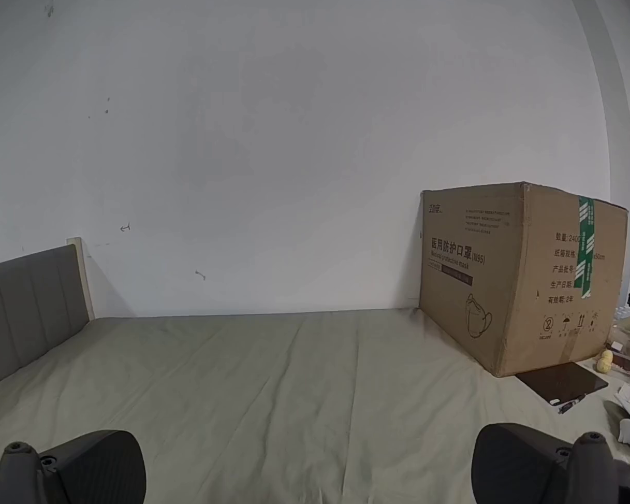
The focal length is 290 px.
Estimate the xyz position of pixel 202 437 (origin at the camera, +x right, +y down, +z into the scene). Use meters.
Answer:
(-0.210, 0.341, 0.446)

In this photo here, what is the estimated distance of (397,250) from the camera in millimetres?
1208

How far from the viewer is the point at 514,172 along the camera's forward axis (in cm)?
119.3

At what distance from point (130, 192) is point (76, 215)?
319mm

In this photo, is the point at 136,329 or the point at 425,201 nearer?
the point at 136,329

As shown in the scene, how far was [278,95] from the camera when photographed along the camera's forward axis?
3.561 feet

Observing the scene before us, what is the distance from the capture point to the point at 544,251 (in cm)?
59.0

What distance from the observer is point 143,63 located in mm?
1004

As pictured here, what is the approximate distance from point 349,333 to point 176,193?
86.6 cm

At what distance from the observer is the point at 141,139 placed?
1.057m

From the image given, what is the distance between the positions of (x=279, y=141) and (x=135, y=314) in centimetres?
97.5

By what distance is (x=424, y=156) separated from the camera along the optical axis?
116.0 centimetres

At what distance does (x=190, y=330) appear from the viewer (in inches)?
38.43

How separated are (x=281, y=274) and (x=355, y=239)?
1.076ft

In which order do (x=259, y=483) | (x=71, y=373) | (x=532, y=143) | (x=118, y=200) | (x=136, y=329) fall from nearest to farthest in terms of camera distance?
(x=259, y=483)
(x=71, y=373)
(x=136, y=329)
(x=118, y=200)
(x=532, y=143)

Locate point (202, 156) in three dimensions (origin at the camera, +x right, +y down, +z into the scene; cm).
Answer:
(-44.4, -39.1, 109.4)

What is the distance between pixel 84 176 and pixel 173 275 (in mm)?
644

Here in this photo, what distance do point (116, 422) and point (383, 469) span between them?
541 mm

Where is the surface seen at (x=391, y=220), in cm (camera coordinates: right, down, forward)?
(31.2, -13.1, 118.8)

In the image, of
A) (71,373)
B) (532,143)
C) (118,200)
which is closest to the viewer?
(71,373)

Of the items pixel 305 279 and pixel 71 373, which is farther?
pixel 305 279

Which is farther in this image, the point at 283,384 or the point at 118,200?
the point at 118,200

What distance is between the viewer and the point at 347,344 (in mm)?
867
